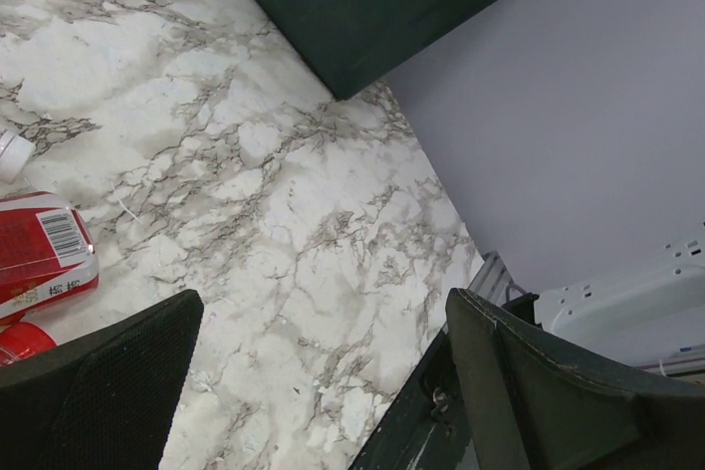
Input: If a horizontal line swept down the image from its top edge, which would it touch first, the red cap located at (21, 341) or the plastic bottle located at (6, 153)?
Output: The plastic bottle
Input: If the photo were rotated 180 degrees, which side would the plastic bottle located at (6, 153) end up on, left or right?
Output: Right
